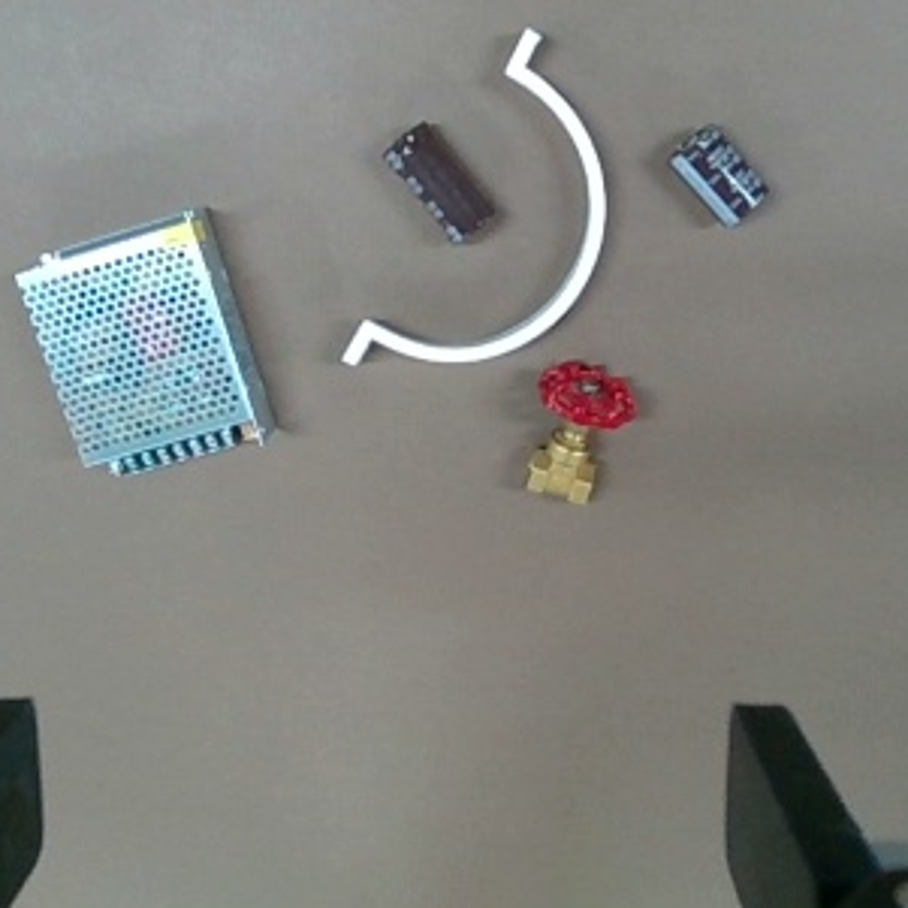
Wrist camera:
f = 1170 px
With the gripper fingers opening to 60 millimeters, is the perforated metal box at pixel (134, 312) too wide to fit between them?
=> Yep.
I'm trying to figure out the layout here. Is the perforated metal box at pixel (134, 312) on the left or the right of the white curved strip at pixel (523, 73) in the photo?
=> Left.
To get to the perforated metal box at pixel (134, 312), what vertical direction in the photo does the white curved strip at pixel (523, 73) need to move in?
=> Down.
